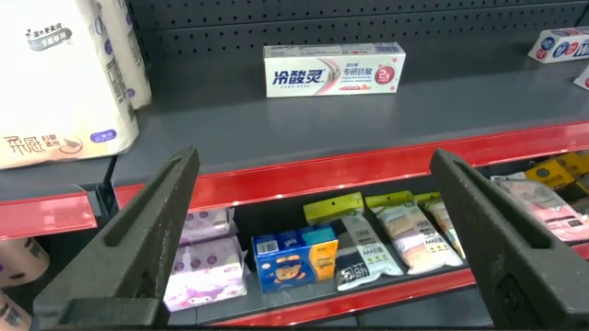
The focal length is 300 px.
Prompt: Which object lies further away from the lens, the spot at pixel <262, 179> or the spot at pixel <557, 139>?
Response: The spot at pixel <557, 139>

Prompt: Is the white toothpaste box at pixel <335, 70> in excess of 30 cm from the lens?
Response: Yes

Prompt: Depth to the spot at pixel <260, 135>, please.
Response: 36.9 cm

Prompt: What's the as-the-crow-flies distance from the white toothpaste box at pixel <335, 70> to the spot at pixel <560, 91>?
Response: 34.3 cm

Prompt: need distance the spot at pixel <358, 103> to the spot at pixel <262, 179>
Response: 18.7 cm

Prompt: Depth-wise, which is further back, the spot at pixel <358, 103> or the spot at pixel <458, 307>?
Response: The spot at pixel <458, 307>

